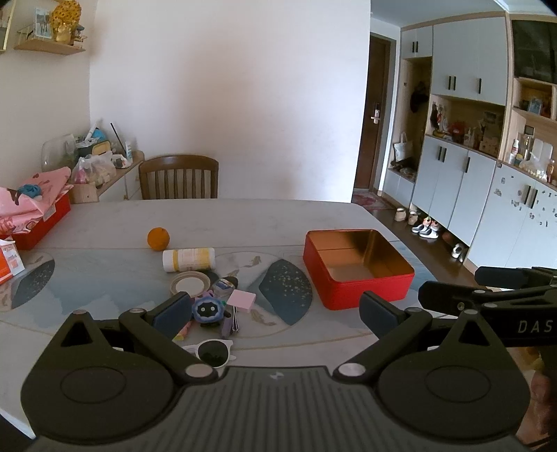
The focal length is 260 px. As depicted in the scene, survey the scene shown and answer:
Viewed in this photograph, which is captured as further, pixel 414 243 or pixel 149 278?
pixel 414 243

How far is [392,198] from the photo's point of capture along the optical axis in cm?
301.4

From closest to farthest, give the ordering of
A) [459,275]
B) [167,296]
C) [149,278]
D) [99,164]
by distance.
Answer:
1. [167,296]
2. [149,278]
3. [99,164]
4. [459,275]

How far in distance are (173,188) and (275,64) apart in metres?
0.891

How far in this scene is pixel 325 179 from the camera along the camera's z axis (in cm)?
156.2

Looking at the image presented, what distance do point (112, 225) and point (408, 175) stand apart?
2.968 m

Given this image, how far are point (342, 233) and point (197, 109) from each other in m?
1.096

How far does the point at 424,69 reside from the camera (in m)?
2.329

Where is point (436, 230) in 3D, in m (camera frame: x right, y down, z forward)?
(1.631, -0.014, 2.310)

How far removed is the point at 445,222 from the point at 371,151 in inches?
56.57

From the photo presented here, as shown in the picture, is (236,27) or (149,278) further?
(236,27)

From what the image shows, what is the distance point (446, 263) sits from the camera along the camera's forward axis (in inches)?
76.45

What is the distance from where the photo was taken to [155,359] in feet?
0.216

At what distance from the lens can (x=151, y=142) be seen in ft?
4.194

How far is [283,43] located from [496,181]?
5.966 feet

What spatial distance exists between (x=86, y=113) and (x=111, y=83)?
0.214 metres

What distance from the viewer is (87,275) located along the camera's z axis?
45.6 centimetres

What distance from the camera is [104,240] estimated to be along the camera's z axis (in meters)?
0.580

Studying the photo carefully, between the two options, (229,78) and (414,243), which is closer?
(229,78)

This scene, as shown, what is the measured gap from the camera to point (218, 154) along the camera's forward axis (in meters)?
1.387

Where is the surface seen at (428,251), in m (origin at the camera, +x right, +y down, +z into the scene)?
(1.401, 0.177, 2.116)

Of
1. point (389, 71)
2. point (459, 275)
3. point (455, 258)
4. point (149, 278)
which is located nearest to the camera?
point (149, 278)

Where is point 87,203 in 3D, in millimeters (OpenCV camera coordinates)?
(-699, -107, 783)
